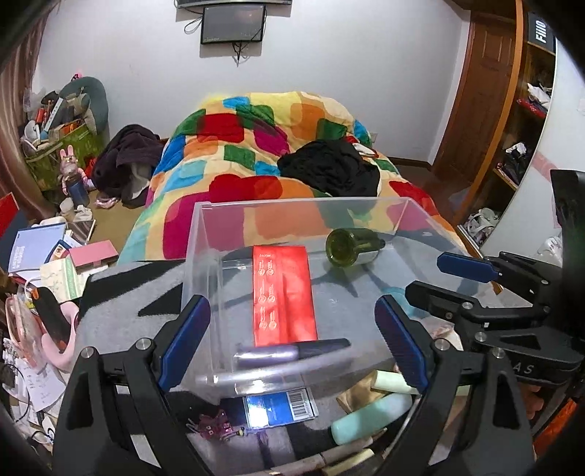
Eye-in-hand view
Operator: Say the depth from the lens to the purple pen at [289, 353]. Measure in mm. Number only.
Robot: 155
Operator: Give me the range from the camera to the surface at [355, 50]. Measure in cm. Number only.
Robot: 122.9
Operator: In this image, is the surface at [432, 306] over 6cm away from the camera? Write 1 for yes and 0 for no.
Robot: 1
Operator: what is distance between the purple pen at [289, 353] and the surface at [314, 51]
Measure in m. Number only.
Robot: 1.772
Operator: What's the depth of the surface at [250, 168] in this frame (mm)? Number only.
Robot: 633
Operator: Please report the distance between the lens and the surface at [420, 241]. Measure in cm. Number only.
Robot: 25.2
